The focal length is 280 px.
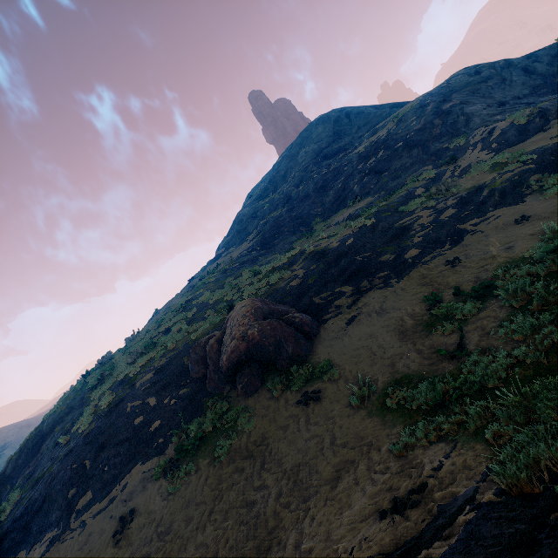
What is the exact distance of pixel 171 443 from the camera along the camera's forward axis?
967 centimetres

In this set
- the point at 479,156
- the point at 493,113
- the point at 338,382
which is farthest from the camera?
the point at 493,113

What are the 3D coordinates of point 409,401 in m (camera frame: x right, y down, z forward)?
(2.38, 2.24, 5.10)

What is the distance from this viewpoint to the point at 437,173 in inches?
679

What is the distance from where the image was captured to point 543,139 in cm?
1320

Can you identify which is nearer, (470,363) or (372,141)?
(470,363)

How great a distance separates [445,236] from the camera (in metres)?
11.6

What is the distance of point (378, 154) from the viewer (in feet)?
80.7

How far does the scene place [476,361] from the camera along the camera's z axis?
488cm

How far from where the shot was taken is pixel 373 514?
3.24 m

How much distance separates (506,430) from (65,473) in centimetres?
1511

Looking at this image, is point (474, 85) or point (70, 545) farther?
point (474, 85)

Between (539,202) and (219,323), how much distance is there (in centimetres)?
1459

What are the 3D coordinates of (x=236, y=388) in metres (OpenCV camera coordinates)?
(-1.55, 4.02, 10.24)

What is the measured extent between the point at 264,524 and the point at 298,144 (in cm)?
4926

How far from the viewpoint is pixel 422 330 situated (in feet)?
23.9

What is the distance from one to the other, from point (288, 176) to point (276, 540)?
39992 mm

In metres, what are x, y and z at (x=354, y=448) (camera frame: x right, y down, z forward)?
(1.34, 3.02, 4.97)

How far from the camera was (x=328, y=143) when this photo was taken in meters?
36.2

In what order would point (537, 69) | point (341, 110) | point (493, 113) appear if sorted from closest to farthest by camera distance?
point (493, 113), point (537, 69), point (341, 110)

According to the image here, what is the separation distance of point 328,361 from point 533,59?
33.3m

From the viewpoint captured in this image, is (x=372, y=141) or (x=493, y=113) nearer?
(x=493, y=113)

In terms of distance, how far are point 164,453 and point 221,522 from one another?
4915 mm
